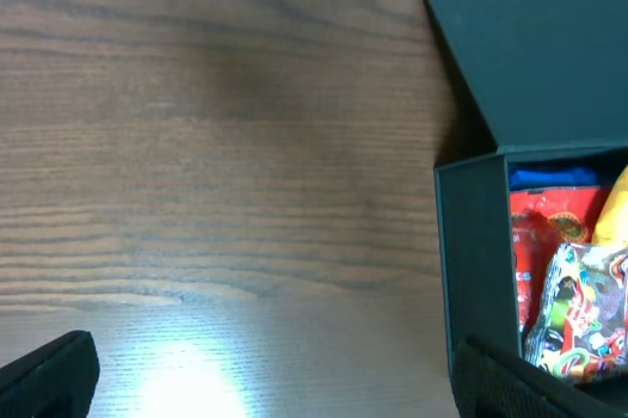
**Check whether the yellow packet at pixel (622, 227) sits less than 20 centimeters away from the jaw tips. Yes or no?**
no

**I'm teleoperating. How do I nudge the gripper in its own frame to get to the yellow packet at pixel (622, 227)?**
25.0 centimeters right, 5.5 centimeters down and 17.2 centimeters forward

